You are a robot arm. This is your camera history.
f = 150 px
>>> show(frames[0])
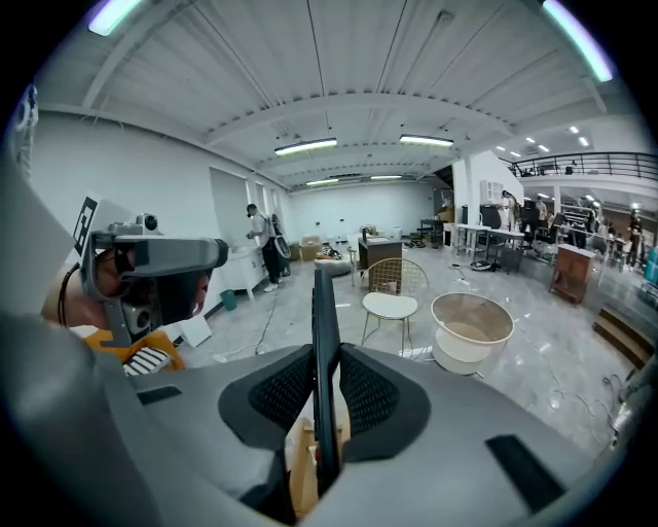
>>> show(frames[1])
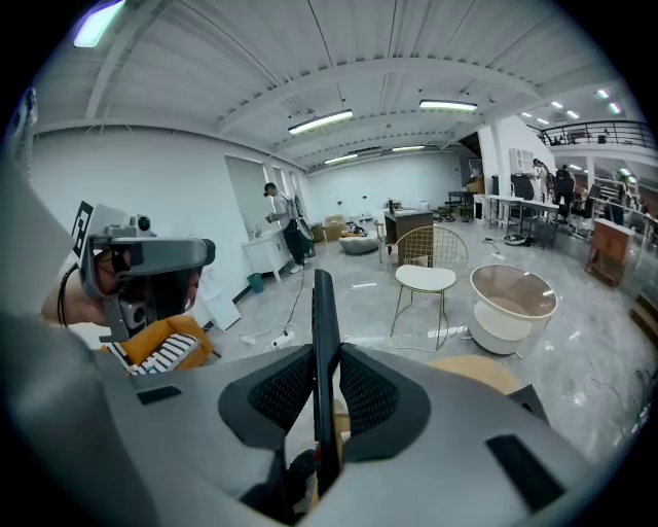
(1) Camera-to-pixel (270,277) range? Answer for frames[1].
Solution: 9.4 feet
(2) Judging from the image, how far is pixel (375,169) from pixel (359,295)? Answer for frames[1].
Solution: 17.1 feet
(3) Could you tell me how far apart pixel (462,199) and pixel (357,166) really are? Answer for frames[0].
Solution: 11.6 feet
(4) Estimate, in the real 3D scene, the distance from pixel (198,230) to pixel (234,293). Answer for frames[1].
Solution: 3.6 feet
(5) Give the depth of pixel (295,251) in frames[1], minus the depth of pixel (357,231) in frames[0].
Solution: -8.5 feet
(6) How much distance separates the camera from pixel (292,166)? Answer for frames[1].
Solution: 14.9 feet
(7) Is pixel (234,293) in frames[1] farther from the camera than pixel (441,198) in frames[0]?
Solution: no
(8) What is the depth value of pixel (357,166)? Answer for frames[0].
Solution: 15.2 feet
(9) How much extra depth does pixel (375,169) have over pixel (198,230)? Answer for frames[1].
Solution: 10.8 feet
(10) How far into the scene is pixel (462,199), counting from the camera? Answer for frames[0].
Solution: 12.2 feet
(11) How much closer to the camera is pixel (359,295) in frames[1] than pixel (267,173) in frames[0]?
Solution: 7.2 feet
